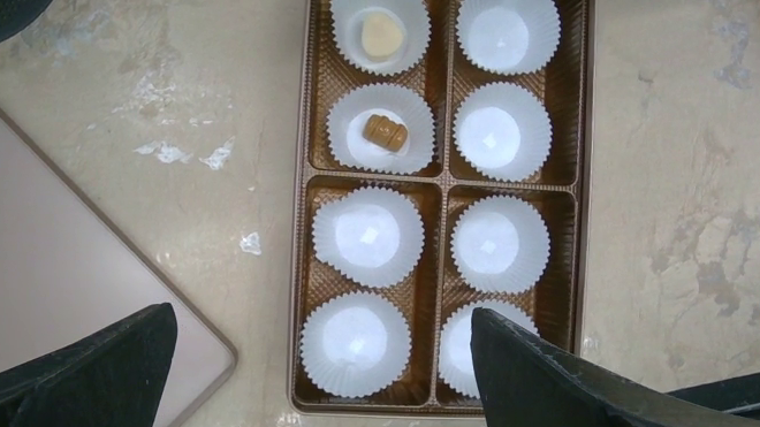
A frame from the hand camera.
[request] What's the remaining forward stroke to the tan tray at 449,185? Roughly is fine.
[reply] 17cm
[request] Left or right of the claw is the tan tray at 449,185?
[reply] right
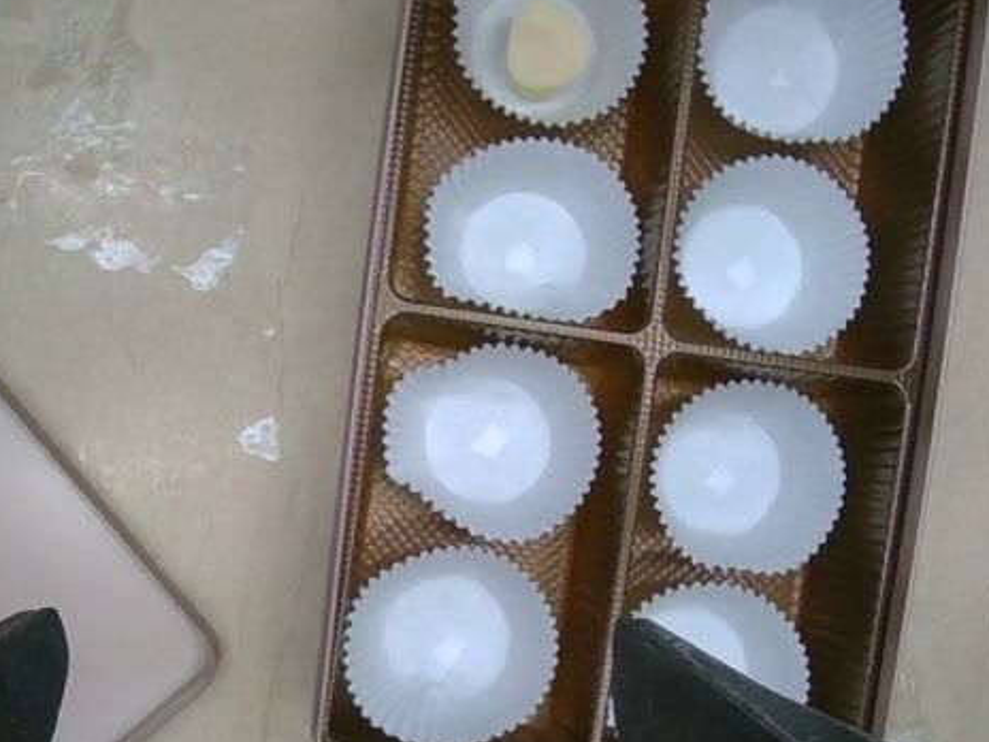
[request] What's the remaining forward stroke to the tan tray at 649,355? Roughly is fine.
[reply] 16cm
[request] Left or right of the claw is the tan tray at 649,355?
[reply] right
